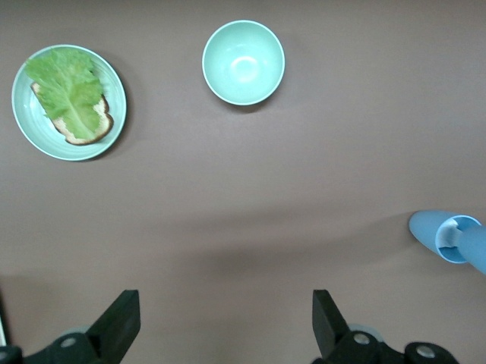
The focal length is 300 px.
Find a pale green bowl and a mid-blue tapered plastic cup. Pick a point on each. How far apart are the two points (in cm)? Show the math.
Pale green bowl: at (244, 58), depth ≈ 52.4 cm
Mid-blue tapered plastic cup: at (437, 229), depth ≈ 46.9 cm
Offset in the image plane ≈ 43.0 cm
Depth offset = 52.4 − 46.9 = 5.5 cm
Straight-line distance = √(offset in the image plane² + depth offset²) = √(43.0² + 5.5²) = 43.4 cm
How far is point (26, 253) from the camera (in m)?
0.57
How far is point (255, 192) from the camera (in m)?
0.56
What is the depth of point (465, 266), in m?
0.58
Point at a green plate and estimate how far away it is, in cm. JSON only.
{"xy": [36, 125], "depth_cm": 53.1}
